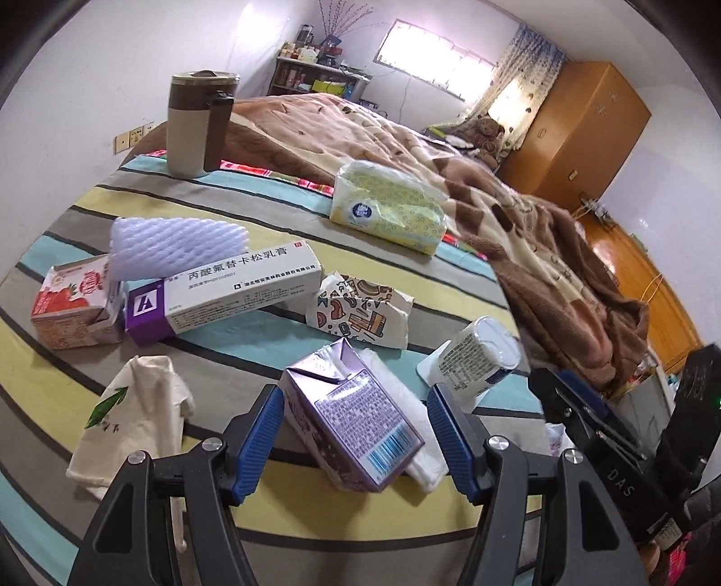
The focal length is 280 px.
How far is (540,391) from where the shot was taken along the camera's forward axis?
0.135 meters

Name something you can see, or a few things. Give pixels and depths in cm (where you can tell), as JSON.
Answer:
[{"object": "purple drink carton", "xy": [351, 419], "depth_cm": 11.3}, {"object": "cream cloth", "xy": [131, 415], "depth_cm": 9.6}, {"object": "long ointment box", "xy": [225, 287], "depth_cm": 15.0}, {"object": "striped tablecloth", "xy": [253, 199], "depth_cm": 27.6}, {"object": "strawberry carton", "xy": [72, 301]}, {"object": "foam fruit net", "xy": [176, 242]}]

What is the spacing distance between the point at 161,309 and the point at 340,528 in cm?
16.2

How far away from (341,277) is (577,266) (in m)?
1.063

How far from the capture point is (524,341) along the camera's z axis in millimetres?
506

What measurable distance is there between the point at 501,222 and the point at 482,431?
703 millimetres

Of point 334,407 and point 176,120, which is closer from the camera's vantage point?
point 334,407

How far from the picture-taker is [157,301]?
0.135 metres

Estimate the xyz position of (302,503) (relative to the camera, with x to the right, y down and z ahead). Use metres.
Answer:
(-0.030, 0.102, 0.124)

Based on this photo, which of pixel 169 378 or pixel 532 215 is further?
pixel 532 215

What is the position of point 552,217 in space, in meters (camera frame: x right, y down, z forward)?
(0.804, -0.410, 0.886)

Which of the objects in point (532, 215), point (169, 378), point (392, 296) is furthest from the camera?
point (532, 215)

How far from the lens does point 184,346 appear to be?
152 millimetres

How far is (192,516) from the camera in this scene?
43 millimetres

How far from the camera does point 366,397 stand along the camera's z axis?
121 mm

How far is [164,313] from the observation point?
0.432ft

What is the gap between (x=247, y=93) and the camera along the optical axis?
1360 millimetres

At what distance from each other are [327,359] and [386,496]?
0.317ft
